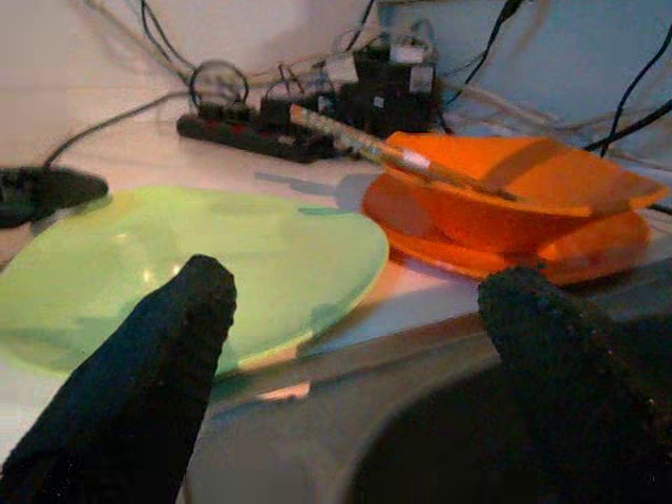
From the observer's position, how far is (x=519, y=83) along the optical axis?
515 millimetres

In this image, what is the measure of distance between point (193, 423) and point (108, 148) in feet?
1.860

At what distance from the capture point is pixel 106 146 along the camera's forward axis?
0.557 m

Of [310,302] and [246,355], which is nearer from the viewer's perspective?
[246,355]

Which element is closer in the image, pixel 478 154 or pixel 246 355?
pixel 246 355

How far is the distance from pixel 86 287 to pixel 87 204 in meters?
0.075

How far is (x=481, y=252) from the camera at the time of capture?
29.3 centimetres

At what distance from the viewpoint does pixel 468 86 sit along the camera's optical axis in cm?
59.1

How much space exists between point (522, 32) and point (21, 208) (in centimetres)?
53.6

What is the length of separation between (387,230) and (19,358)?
0.233 m

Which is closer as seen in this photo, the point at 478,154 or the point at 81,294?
the point at 81,294

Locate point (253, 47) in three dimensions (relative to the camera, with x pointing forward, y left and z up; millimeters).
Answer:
(700, 132, 328)

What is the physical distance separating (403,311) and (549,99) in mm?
377

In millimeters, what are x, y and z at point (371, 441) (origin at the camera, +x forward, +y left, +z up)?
(176, -16, -84)

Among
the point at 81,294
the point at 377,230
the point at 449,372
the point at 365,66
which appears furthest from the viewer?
the point at 365,66

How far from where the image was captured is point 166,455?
2.54 inches

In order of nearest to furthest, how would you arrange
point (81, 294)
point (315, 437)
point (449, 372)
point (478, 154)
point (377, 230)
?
point (315, 437)
point (449, 372)
point (81, 294)
point (377, 230)
point (478, 154)

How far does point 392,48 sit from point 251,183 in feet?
1.106

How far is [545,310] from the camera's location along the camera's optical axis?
0.252 feet

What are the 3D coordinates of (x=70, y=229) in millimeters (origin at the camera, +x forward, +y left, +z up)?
(278, 174, 9)

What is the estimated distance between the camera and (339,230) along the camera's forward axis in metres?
0.306

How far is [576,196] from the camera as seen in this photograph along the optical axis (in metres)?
0.323

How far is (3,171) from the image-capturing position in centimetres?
25.3
